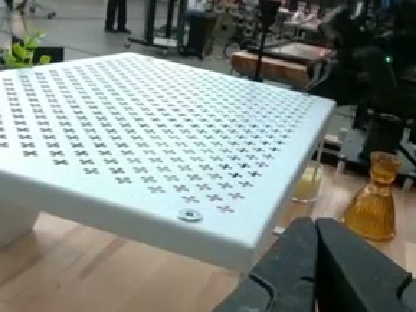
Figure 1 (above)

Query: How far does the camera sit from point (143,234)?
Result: 187 mm
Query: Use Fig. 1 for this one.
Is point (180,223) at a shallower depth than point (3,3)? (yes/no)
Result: Yes
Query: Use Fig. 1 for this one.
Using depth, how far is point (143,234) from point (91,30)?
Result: 3745 mm
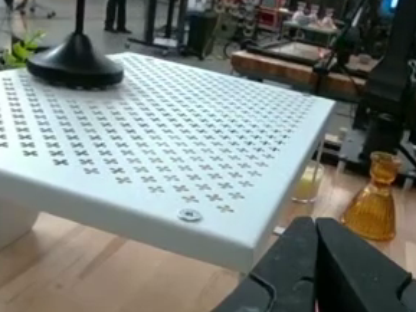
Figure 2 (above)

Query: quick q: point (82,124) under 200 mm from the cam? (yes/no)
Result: No
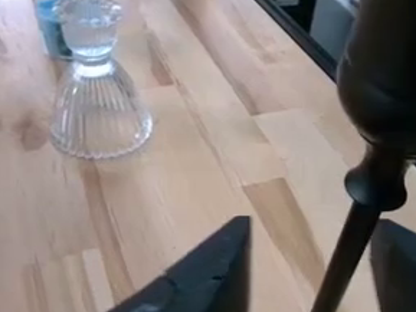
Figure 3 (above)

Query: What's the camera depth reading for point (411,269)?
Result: 77 mm
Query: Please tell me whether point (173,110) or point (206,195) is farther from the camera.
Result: Point (173,110)
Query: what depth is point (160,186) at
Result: 322 mm
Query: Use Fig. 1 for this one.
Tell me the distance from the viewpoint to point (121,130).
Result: 276 mm
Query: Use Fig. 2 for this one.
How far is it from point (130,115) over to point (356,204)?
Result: 349 mm
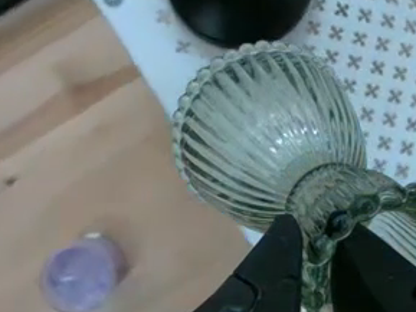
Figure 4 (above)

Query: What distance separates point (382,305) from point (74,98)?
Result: 360 mm
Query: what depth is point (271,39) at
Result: 217 mm
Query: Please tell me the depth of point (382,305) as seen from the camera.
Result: 62 mm
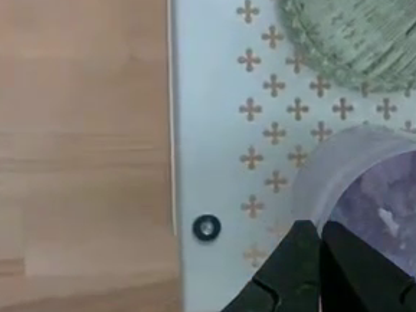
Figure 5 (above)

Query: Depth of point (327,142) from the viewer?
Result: 159 mm
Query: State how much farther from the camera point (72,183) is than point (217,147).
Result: 152 mm
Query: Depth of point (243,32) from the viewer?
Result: 159 mm
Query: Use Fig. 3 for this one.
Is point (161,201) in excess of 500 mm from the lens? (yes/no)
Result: No
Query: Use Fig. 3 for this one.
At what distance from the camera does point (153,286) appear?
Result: 73 mm
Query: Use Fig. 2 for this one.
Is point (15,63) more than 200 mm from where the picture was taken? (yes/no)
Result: Yes
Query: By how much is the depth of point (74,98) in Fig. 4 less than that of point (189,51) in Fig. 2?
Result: 3381 mm
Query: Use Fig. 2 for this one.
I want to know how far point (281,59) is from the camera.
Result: 2179 mm
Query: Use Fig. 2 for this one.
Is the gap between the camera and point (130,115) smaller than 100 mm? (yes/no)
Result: No
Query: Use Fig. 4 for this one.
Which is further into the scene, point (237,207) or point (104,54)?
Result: Point (104,54)
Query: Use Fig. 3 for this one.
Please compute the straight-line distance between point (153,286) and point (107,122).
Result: 295 mm
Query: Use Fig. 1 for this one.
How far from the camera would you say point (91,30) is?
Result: 3703 mm
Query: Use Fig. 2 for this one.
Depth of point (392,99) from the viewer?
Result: 665 mm
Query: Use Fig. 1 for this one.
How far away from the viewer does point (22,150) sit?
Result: 227 mm
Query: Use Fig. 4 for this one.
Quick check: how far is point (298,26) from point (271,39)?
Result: 16 mm
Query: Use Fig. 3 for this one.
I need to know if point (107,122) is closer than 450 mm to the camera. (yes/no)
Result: Yes
